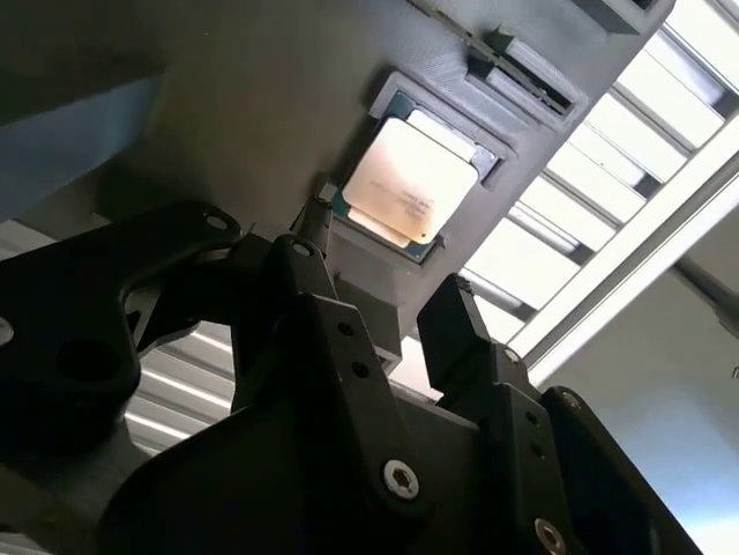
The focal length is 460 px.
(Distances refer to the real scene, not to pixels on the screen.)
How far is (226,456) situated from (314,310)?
1.23 inches

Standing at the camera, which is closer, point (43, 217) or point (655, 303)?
point (43, 217)

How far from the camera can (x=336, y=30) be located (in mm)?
160

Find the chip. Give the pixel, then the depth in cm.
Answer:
(407, 185), 17.4 cm

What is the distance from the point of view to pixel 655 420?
4.983ft

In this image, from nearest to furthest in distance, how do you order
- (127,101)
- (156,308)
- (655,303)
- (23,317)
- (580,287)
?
(23,317), (156,308), (127,101), (580,287), (655,303)

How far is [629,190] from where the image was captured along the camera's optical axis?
0.20 m

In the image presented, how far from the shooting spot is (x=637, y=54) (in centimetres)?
17.2

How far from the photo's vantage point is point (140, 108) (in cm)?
15.9

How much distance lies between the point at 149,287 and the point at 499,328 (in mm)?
190

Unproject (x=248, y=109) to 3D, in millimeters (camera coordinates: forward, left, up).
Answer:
(173, 46, 64)

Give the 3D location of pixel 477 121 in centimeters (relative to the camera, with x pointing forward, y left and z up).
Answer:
(17.6, -4.2, 6.0)

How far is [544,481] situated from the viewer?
0.08 metres

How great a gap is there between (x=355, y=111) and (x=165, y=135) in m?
0.07

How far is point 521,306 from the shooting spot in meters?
0.23

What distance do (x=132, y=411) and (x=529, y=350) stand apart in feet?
0.75

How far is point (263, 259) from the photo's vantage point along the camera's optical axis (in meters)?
0.11

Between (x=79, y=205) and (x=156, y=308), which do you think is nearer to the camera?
(x=156, y=308)
